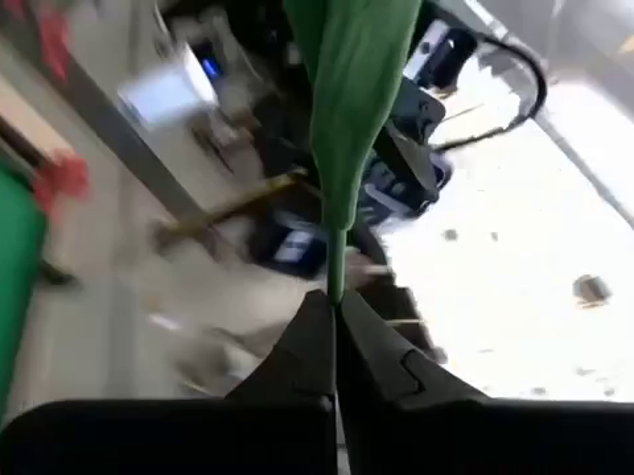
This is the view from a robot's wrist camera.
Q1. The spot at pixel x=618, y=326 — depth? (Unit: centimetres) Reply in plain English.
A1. Maybe 366.6 cm.

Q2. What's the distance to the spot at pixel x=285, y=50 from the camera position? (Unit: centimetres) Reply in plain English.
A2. The spot at pixel x=285, y=50 sits about 32.3 cm away.

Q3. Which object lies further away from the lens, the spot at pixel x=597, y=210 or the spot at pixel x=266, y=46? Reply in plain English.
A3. Looks like the spot at pixel x=597, y=210.

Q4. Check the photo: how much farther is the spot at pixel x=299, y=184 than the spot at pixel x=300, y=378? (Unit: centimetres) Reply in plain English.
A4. I'd say 18.9 cm.

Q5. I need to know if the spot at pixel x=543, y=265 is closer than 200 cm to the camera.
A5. No

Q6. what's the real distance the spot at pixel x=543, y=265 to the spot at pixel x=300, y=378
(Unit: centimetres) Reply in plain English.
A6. It comes to 441.6 cm.

